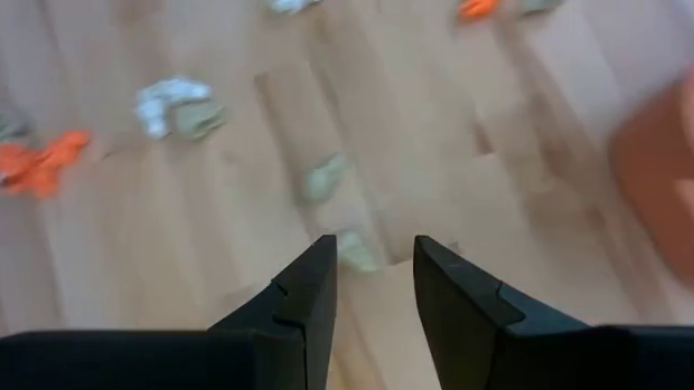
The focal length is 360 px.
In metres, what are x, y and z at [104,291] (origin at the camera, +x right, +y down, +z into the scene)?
(-0.166, 0.066, 0.246)

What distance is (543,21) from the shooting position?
0.774 ft

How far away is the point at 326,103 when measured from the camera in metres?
0.24

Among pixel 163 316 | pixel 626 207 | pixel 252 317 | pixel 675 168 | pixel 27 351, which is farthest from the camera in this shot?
pixel 163 316

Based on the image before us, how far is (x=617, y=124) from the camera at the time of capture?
0.22 metres

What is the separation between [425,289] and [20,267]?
11.85 inches

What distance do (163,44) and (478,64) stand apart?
224 mm

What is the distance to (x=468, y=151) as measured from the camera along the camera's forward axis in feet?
0.76

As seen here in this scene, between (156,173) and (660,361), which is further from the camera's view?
(156,173)

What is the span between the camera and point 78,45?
0.27 meters

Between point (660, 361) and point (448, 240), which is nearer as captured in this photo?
point (660, 361)

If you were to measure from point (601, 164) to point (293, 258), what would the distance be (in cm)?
20.2

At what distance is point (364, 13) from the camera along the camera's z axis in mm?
250

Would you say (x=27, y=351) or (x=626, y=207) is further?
(x=626, y=207)

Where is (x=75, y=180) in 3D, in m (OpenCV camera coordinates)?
(-0.195, -0.010, 0.258)

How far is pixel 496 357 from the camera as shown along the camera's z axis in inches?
2.39

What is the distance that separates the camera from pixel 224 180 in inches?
9.71

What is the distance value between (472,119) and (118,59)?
0.848 feet

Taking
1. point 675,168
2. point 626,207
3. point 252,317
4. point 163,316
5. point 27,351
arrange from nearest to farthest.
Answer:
point 27,351 → point 252,317 → point 675,168 → point 626,207 → point 163,316

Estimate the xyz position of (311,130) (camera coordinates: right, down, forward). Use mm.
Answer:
(-24, -44, 244)

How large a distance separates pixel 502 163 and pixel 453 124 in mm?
39

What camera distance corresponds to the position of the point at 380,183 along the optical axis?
9.27 inches
